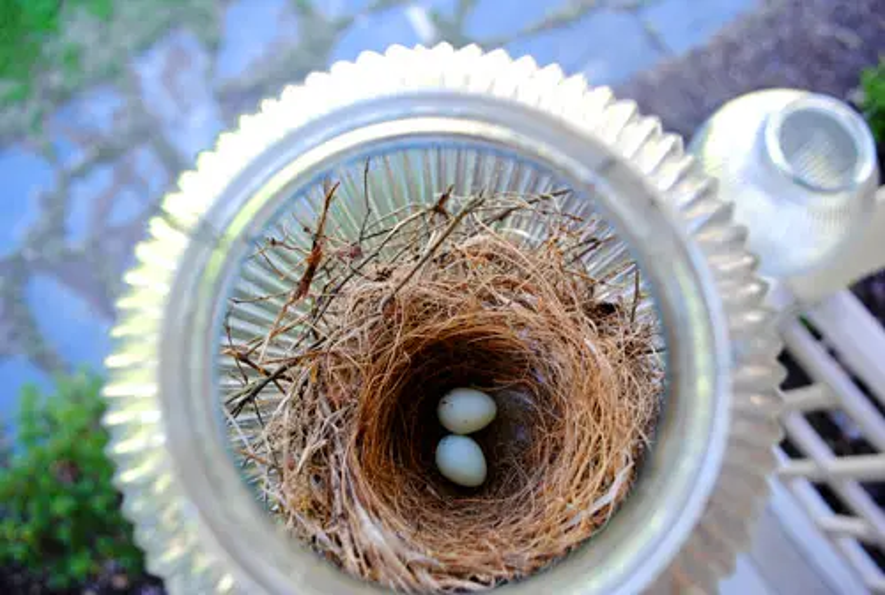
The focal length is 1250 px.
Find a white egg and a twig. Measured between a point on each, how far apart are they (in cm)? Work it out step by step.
White egg: at (466, 409), depth ≈ 41.3 cm
Twig: at (436, 245), depth ≈ 36.5 cm
Offset in the image plane ≈ 5.3 cm
Depth offset = 41.3 - 36.5 = 4.8 cm
Total distance = sqrt(offset in the image plane^2 + depth offset^2) = sqrt(5.3^2 + 4.8^2) = 7.2 cm
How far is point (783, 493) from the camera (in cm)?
54.0
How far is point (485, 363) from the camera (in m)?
0.420
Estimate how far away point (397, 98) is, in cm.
33.1
